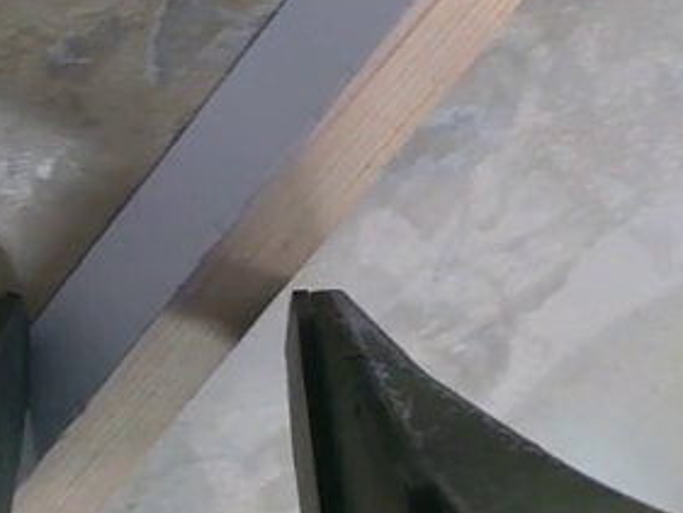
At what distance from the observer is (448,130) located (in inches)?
6.70

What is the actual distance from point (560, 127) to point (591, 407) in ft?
0.27

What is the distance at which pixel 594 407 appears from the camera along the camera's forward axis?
0.801 ft

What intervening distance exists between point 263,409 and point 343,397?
2.99 inches

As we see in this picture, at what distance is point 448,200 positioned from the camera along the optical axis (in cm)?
18.0

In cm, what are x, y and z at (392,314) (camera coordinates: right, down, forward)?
(0.8, 1.0, 19.1)

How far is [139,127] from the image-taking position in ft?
0.46

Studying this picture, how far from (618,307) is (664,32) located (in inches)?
2.54

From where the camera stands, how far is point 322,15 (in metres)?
0.14

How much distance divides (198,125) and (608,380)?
13.2cm

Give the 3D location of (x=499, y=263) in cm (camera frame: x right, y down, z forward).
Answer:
(2.8, 0.1, 19.7)

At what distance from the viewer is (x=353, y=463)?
10.9 centimetres

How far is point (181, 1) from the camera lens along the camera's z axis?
132 millimetres

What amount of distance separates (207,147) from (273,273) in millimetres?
19

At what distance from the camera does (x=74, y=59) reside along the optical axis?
0.13 metres

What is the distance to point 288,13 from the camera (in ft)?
0.46

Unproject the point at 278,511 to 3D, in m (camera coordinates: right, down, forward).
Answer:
(-0.013, 0.049, 0.209)

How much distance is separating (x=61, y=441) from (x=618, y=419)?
149 mm
